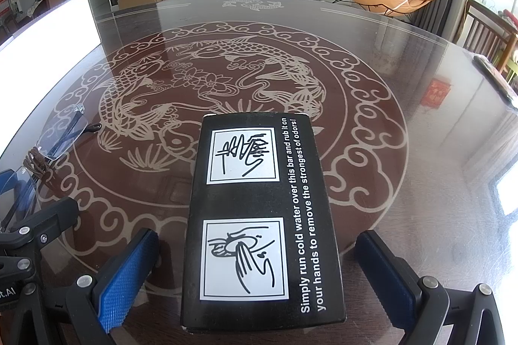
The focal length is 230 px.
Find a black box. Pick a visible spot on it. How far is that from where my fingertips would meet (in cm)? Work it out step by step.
Where the fingertips would meet: pixel (257, 228), depth ≈ 12.9 cm
Black box: pixel (263, 262), depth ≈ 7.4 cm
Forward = object depth - fingertip depth = 7.4 - 12.9 = -5.5 cm
Right of the fingertips ≈ 0.2 cm
Down from the fingertips ≈ -0.3 cm
Total distance = sqrt(forward^2 + right^2 + down^2) = sqrt((-5.5)^2 + 0.2^2 + (-0.3)^2) = 5.5 cm
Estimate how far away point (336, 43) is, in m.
0.246
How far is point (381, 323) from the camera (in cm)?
8.2
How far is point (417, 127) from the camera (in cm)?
16.2
